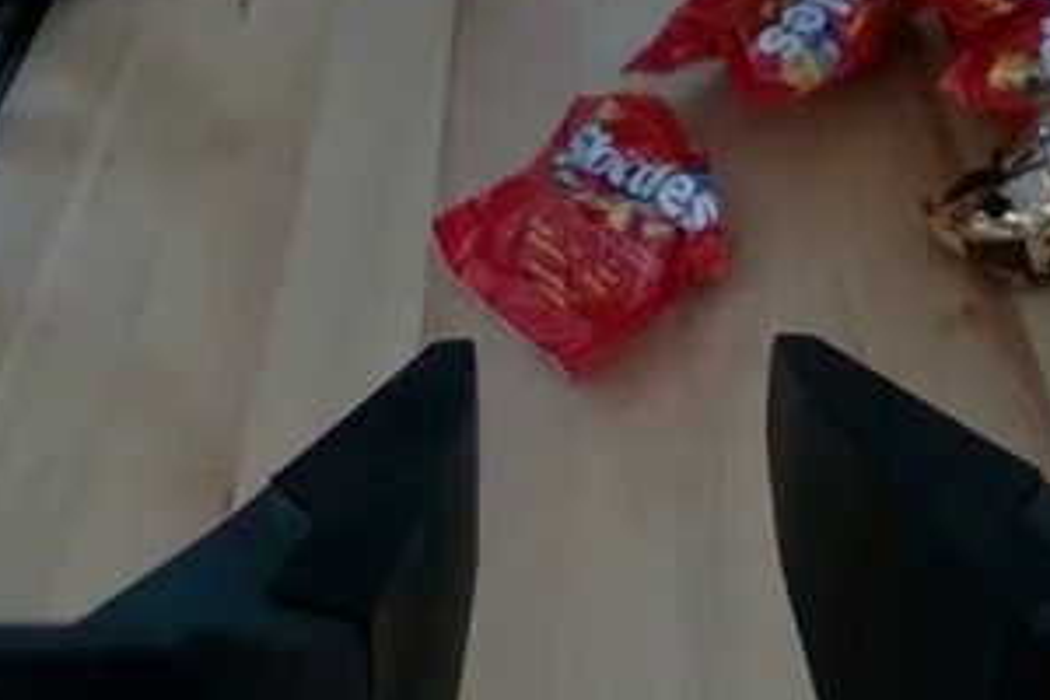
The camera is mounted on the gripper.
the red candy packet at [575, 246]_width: 6.5 cm
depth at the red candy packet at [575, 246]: 27.8 cm
